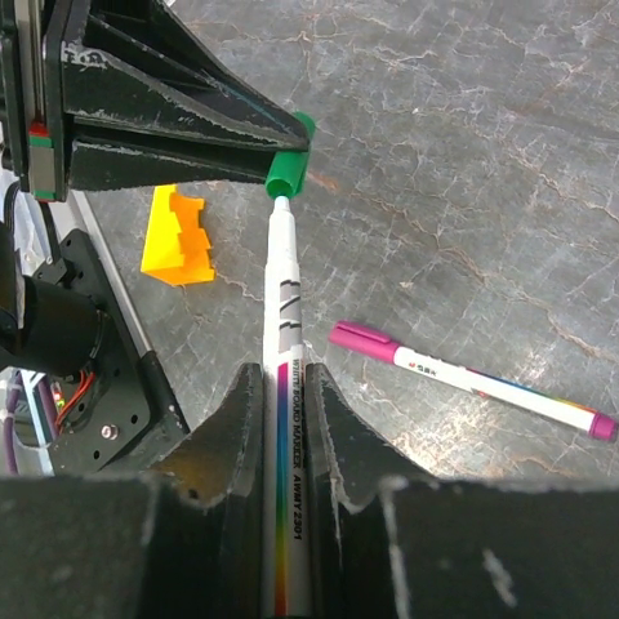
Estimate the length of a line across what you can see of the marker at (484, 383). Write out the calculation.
True span ≈ 13.9 cm
Opposite edges: (333, 329), (617, 431)
Apparent span = √((617 - 333)² + (431 - 329)²) = 302 px
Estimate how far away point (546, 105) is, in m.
0.283
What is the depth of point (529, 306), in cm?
26.0
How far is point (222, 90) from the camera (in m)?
0.198
